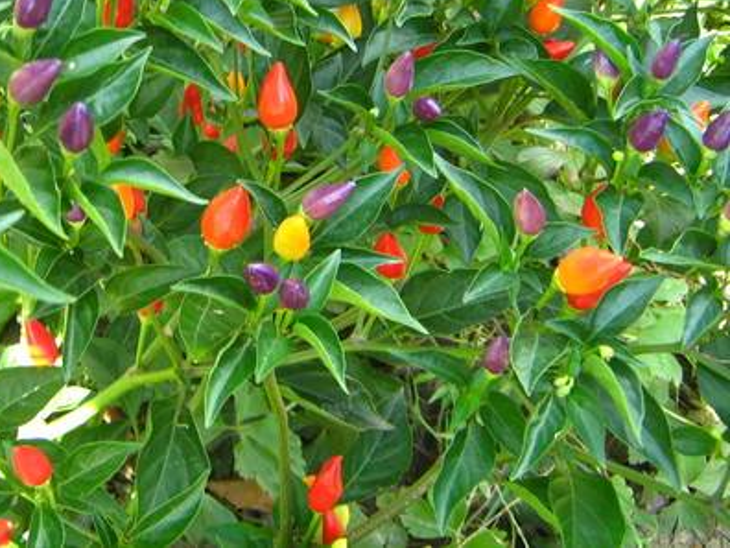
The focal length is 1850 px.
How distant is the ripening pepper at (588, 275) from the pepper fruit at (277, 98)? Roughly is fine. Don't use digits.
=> twelve centimetres
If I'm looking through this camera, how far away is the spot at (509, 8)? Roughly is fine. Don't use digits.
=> seventy centimetres
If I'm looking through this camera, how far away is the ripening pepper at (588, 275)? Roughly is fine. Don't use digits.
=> sixty-two centimetres
